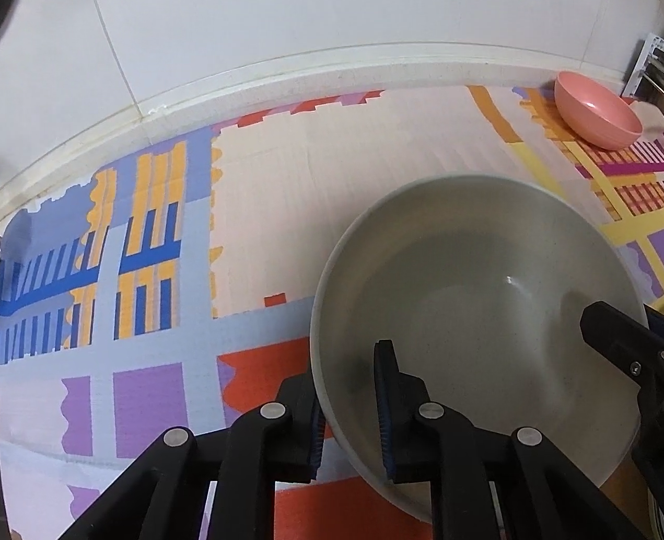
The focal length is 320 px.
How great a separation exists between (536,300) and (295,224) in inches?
6.47

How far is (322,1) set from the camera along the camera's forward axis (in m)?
0.219

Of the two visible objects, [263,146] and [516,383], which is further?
[263,146]

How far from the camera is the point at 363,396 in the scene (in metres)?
0.110

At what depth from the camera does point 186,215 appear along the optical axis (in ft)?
0.800

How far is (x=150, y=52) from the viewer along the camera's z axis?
0.216 meters

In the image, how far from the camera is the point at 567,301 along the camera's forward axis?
11.7 centimetres

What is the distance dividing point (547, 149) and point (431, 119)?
129mm

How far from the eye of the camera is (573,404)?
10.2 cm

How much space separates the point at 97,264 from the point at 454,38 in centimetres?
42.4

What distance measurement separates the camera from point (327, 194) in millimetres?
240

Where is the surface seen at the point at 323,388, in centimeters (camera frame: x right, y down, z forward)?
(-0.3, 3.2, 8.3)

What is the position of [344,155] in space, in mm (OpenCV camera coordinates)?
(10, -96, 259)

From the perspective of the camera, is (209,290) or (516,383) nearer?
(516,383)

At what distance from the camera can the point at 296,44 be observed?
25.5 cm

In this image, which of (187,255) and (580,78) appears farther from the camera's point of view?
(580,78)

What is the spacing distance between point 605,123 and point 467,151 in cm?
17.1

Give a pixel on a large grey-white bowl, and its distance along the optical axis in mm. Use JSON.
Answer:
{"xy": [473, 300], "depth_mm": 136}
